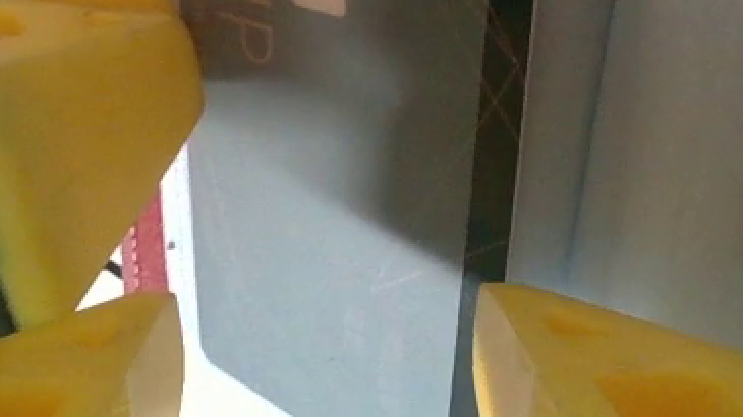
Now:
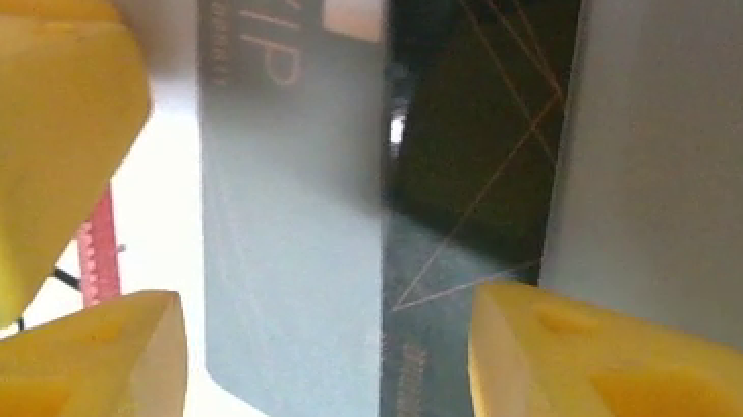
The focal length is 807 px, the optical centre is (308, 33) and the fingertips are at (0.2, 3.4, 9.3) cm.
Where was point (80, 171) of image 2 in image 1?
[127, 176]
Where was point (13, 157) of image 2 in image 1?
[54, 162]
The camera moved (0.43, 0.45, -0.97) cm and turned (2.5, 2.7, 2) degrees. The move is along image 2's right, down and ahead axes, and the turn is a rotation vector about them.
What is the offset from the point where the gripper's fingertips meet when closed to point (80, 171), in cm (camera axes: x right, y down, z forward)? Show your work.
Match in image 1: (127, 176)
Lens distortion: small
Without the rotation = (127, 176) rotated by (-2.5, -2.7, -2) degrees = (91, 222)
Parallax in y = 222 - 171 = 51 px
Pixels from centre = 222 - 33 = 189 px
Depth = (focal length * move down - pixels from centre * move ahead) / parallax = (807 * 0.45 - 189 * (-0.97)) / 51 = (363.15 - (-183.33)) / 51 = 546.48 / 51 = 10.7 cm
Right of the camera = (x - centre x) * depth / focal length = (80 - 308) * 10.7 / 807 = -3.0 cm
Down from the camera = (y - centre y) * depth / focal length = (171 - 33) * 10.7 / 807 = 1.8 cm
Offset = (right, down, depth) - fingertips = (-3.0, 1.8, 10.7) - (0.2, 3.4, 9.3) = (-3.2, -1.6, 1.4) cm
Is that point where the fingertips would close? no
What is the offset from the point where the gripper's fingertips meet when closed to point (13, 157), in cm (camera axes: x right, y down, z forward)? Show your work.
Match in image 1: (54, 162)
Lens distortion: small
Without the rotation = (54, 162) rotated by (-2.5, -2.7, -2) degrees = (15, 210)
Parallax in y = 210 - 157 = 53 px
Pixels from centre = 210 - 33 = 177 px
Depth = (focal length * move down - pixels from centre * move ahead) / parallax = (807 * 0.45 - 177 * (-0.97)) / 53 = (363.15 - (-171.69)) / 53 = 534.84 / 53 = 10.1 cm
Right of the camera = (x - centre x) * depth / focal length = (13 - 308) * 10.1 / 807 = -3.7 cm
Down from the camera = (y - centre y) * depth / focal length = (157 - 33) * 10.1 / 807 = 1.6 cm
Offset = (right, down, depth) - fingertips = (-3.7, 1.6, 10.1) - (0.2, 3.4, 9.3) = (-3.9, -1.8, 0.8) cm
Is that point where the fingertips would close? no
